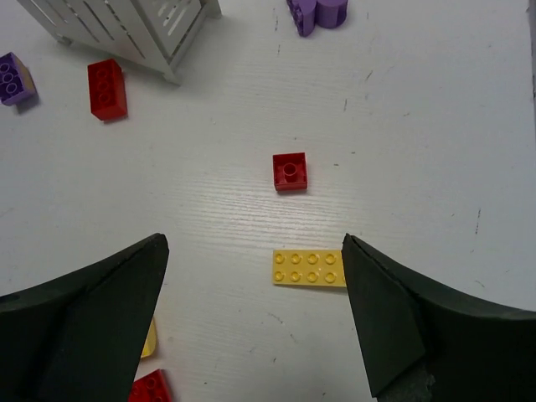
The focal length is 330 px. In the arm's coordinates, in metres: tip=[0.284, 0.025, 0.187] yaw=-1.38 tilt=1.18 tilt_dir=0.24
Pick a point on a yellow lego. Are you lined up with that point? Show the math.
Yellow lego: at (296, 267)
Going straight down, the gripper lands at: (280, 274)
Offset right in the picture: about 0.015 m
Offset up in the picture: about 0.005 m
Picture right, in the arm's axes = (cos(yaw), sin(yaw)) = (cos(-1.38), sin(-1.38)) = (0.190, -0.982)
Picture up, in the arm's axes = (-sin(yaw), cos(yaw)) = (0.982, 0.190)
Move = offset right * picture right + offset up * picture up = 0.015 * (0.190, -0.982) + 0.005 * (0.982, 0.190) = (0.008, -0.014) m
Goal = tip + move = (0.284, 0.025) + (0.008, -0.014) = (0.292, 0.011) m
Length of the move = sqrt(0.008^2 + (-0.014)^2) = 0.016 m
Lined up (within 0.02 m)? 0.016 < 0.02, so yes
